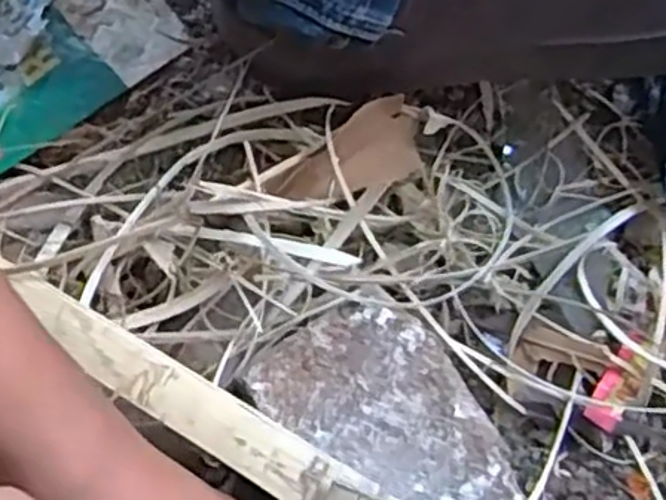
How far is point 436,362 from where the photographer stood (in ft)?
1.178

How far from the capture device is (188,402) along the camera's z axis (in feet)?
1.139

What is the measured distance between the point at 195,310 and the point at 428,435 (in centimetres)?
11.7

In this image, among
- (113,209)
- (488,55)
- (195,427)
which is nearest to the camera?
(195,427)

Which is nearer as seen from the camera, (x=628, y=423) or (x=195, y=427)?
(x=195, y=427)

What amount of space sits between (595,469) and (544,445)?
0.085 feet

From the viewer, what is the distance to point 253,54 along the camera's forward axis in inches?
16.14

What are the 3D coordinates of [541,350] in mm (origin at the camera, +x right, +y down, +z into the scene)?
(96, 46, 412)

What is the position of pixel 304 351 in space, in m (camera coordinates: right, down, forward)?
(-0.012, 0.041, 0.357)

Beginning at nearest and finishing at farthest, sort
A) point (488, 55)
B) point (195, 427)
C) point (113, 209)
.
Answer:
point (195, 427) → point (488, 55) → point (113, 209)

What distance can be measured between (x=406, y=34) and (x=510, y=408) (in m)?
0.179

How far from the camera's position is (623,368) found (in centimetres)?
40.8

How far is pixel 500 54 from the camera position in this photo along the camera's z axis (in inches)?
14.71

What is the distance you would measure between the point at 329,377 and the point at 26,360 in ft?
0.411

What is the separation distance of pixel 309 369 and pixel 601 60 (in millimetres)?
169

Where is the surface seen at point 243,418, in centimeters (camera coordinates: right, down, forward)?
(-3.5, 6.5, 34.5)

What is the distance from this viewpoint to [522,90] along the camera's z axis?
43.5cm

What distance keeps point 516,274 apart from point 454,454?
10.6 cm

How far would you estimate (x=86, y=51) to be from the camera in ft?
1.452

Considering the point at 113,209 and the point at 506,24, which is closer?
the point at 506,24

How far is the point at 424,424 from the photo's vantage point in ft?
1.161

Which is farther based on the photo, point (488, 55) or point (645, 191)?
point (645, 191)

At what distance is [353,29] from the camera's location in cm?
34.9
